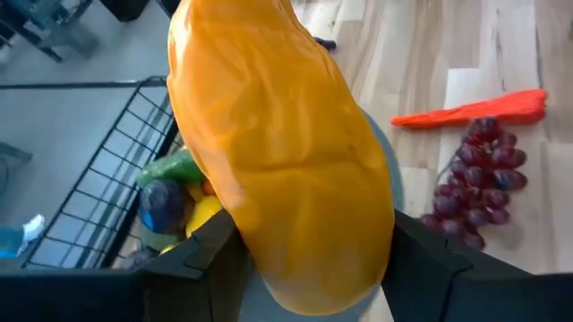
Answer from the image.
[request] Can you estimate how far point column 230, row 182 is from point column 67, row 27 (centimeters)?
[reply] 385.9 cm.
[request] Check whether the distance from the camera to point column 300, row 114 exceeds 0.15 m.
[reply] No.
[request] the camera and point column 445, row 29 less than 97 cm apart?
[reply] Yes.
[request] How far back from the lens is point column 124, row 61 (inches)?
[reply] 101.9 in.
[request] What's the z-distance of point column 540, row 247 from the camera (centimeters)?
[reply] 25.2 cm.
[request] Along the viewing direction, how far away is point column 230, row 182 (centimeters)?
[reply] 7.8 cm.
